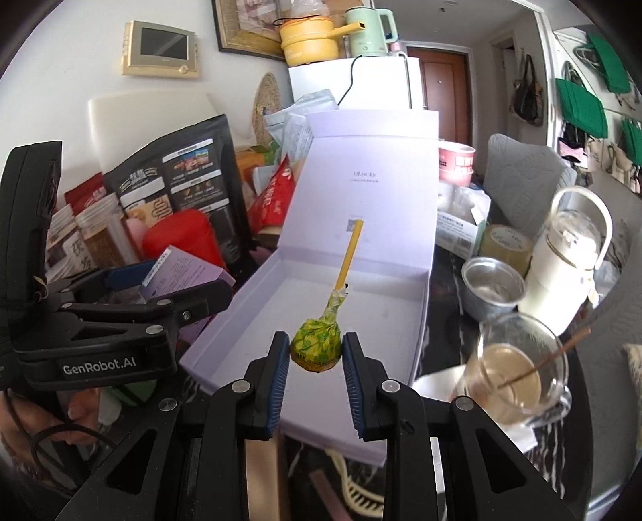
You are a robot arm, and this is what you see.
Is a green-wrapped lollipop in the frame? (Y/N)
Y
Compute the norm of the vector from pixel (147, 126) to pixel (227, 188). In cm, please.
26.6 centimetres
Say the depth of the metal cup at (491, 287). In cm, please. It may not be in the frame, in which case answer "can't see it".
30.0 centimetres
